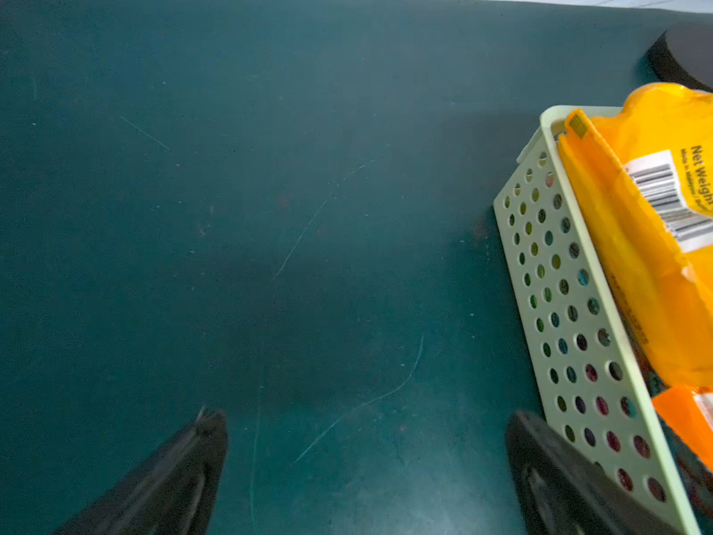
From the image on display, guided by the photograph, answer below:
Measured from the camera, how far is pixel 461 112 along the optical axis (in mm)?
282

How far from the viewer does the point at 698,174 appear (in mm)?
126

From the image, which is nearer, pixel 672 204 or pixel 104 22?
pixel 672 204

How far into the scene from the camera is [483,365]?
0.20 meters

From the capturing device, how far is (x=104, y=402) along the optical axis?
181 millimetres

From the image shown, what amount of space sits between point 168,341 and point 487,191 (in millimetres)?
261

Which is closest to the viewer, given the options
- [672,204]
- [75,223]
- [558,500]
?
[558,500]

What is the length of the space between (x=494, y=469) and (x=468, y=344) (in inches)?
2.76

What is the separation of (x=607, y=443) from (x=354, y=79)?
311 mm

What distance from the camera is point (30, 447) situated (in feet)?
0.56

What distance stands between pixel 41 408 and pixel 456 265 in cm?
27.1

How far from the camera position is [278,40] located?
0.957 feet

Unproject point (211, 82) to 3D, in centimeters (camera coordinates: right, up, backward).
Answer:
(-12.8, 15.4, -26.6)

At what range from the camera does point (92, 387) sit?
183mm

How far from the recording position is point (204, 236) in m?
0.22

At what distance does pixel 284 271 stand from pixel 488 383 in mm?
158

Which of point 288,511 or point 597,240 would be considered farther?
point 288,511

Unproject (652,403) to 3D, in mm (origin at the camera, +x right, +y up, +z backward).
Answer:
(122, -53, -121)

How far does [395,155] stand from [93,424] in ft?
0.87

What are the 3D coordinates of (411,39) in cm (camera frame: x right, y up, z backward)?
(5.9, 22.9, -31.3)

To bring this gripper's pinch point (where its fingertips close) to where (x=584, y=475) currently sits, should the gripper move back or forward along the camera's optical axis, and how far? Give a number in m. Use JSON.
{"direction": "back", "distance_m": 0.030}

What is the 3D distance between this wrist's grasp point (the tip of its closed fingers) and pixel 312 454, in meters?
0.10

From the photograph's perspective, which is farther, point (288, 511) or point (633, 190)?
point (288, 511)

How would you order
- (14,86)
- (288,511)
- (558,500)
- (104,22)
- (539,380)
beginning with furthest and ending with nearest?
1. (104,22)
2. (14,86)
3. (539,380)
4. (288,511)
5. (558,500)

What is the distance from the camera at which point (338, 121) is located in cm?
26.5

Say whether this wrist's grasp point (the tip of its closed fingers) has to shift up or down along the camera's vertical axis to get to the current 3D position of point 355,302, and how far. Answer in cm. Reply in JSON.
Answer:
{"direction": "up", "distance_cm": 2.5}

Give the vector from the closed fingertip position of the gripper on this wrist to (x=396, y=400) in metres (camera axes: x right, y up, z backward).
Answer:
(0.023, -0.031, -0.097)
